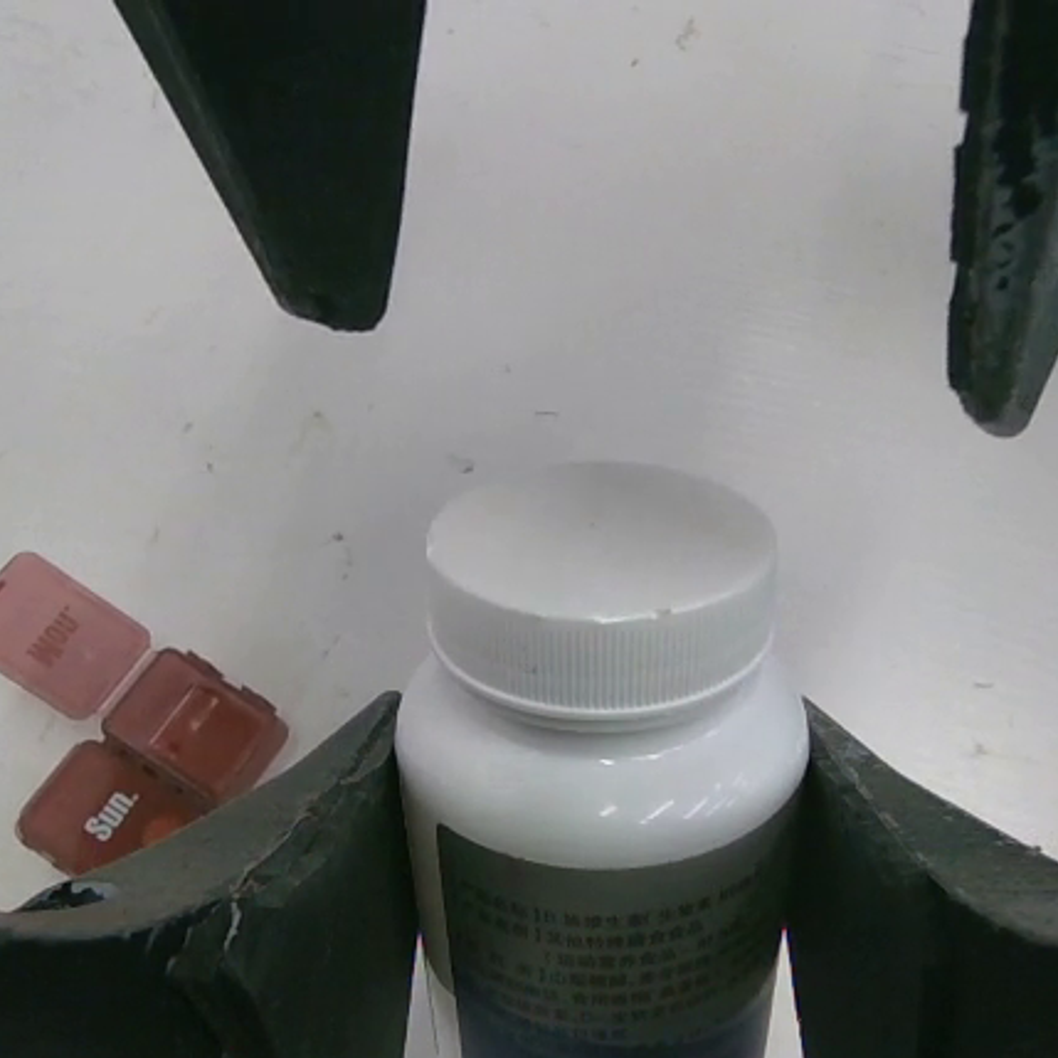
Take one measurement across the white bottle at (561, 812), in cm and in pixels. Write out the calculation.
Physical span ≈ 4.3 cm
Endpoints: (406, 790), (787, 844)
Span in pixels = √((787 - 406)² + (844 - 790)²) = 385 px
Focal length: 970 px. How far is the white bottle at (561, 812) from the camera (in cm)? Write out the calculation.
Distance = focal length × physical span / span in pixels = 970 × 4.3 / 385 = 10.8 cm
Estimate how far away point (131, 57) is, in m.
0.36
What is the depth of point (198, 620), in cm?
27.1
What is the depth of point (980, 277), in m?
0.07
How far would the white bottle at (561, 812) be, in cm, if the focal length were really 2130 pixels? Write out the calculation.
Distance = focal length × physical span / span in pixels = 2130 × 4.3 / 385 = 23.8 cm
